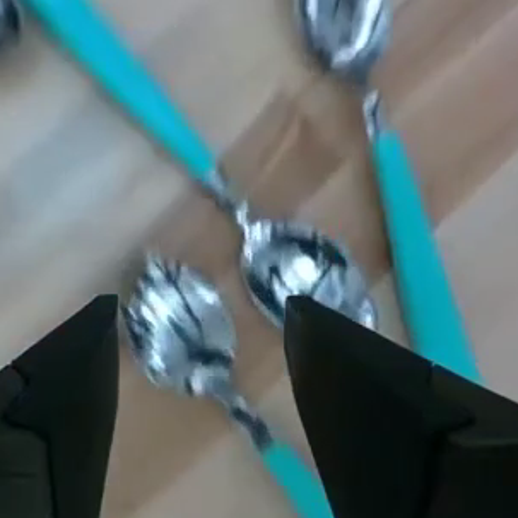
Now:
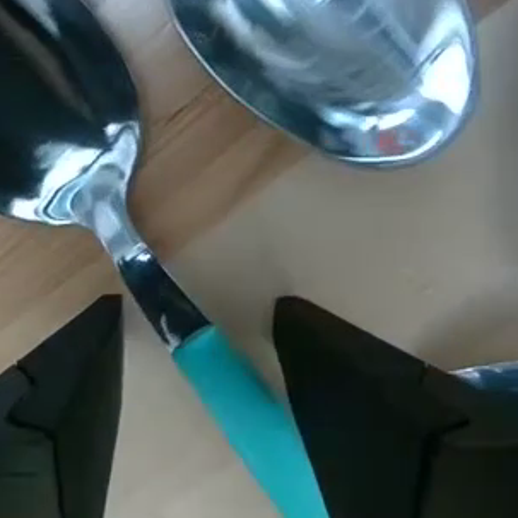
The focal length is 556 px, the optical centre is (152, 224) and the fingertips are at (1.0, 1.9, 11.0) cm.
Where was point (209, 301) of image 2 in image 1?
[278, 425]
